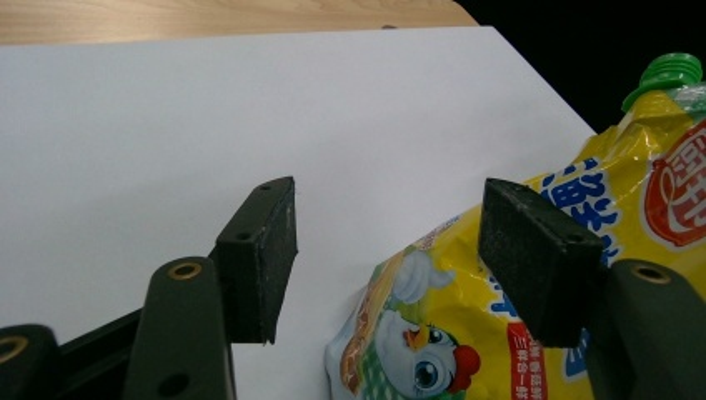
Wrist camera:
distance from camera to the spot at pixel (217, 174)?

0.237 m

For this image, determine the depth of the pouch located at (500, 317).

0.125 m

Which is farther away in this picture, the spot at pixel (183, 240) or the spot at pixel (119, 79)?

the spot at pixel (119, 79)

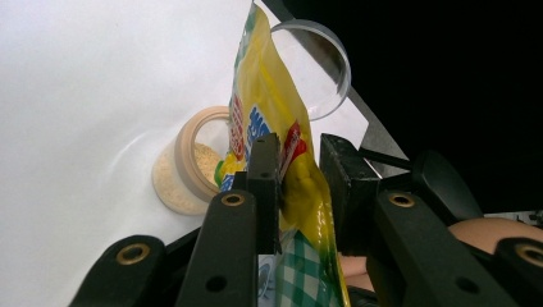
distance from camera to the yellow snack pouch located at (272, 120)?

0.116 m

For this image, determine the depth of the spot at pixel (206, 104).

0.326 m

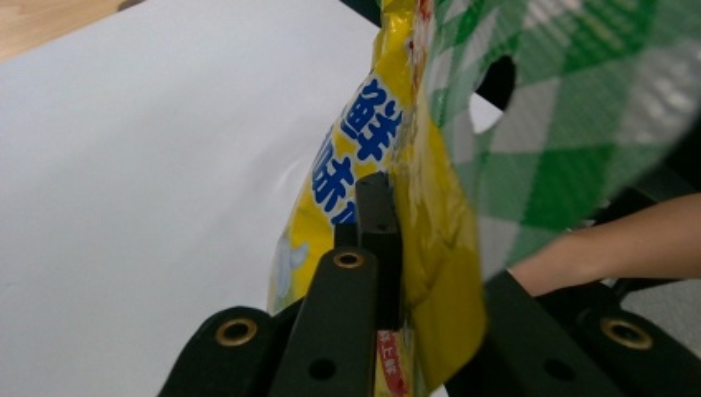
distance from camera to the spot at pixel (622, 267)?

0.308 m

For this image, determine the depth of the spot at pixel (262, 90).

0.403 m

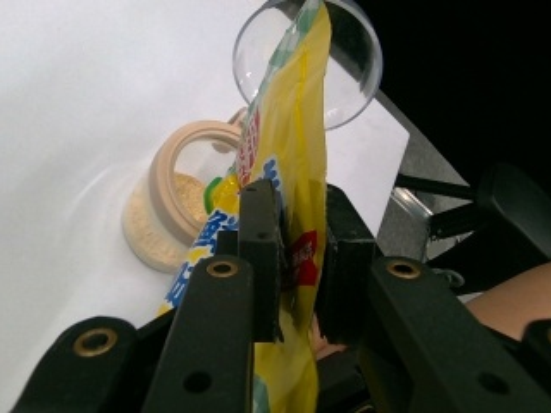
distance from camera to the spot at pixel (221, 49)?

0.368 m

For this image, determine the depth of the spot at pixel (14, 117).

0.248 m

